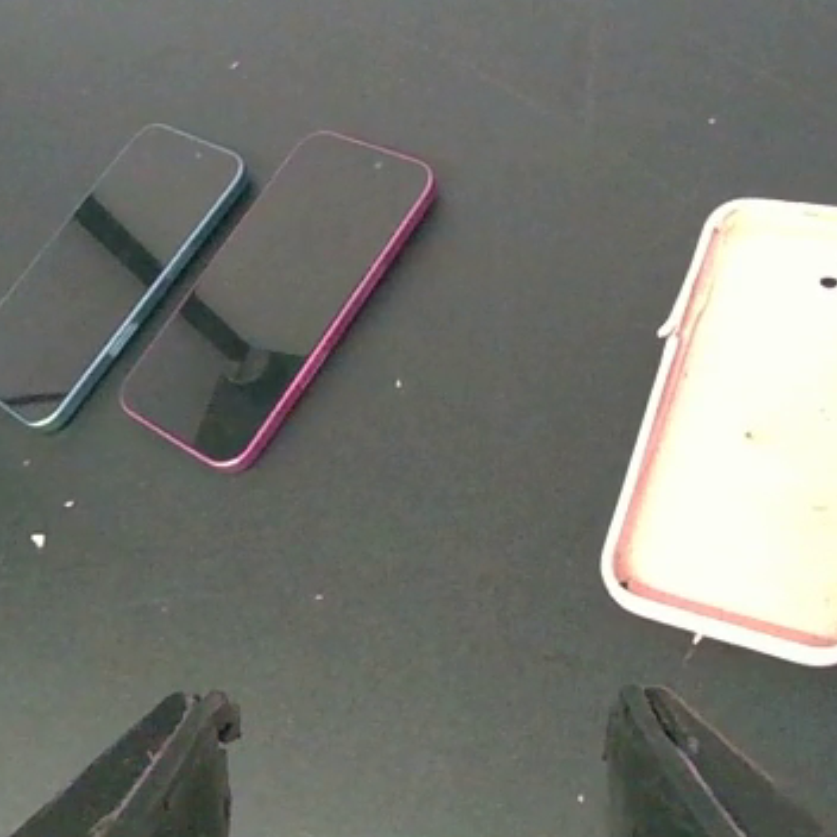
Question: How much more forward travel do the fingers need to be level with the pink phone case at [376, 269]?
Answer: approx. 27.8 cm

Question: Does the end effector need a leftward or rightward shift to align with the pink phone case at [376, 269]?
Answer: left

